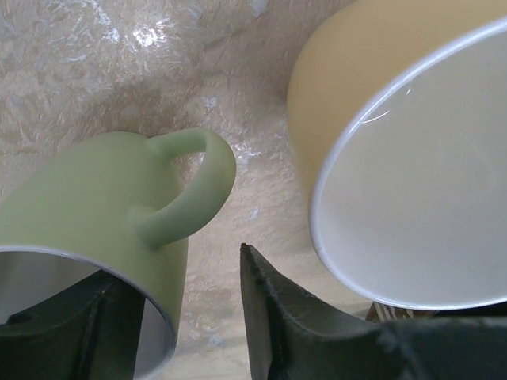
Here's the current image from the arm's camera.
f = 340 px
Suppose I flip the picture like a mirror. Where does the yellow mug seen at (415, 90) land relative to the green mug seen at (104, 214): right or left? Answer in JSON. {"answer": "left"}
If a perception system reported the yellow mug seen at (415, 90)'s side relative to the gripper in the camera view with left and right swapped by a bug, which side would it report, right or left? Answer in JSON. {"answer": "left"}
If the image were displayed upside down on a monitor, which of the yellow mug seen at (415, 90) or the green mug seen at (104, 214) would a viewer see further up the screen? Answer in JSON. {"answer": "the green mug"}
